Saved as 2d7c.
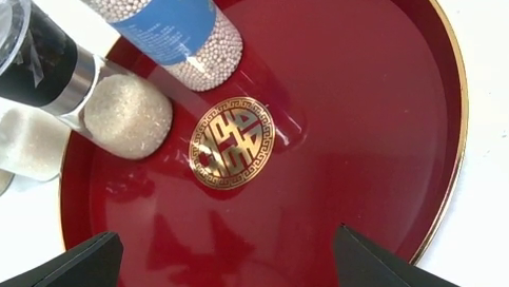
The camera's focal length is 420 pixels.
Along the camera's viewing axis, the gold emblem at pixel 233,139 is 11.6 inches out.
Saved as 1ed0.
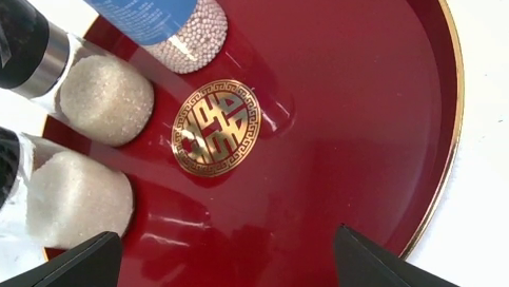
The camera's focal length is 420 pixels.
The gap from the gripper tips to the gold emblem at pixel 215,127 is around 5.7 inches.
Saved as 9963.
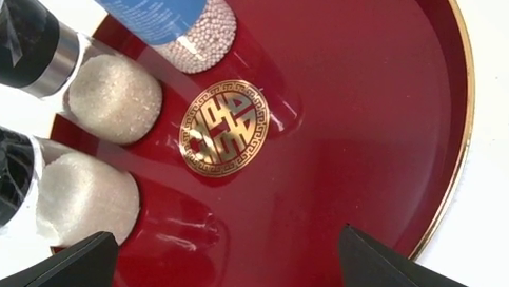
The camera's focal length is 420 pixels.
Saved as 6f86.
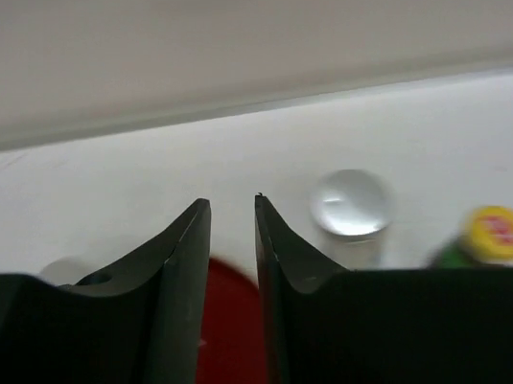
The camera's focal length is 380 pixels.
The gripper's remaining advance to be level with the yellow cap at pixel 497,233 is 1.0 inches.
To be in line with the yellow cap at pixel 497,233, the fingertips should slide 6.0 inches right.
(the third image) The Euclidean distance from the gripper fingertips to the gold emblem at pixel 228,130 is 5.6 inches.
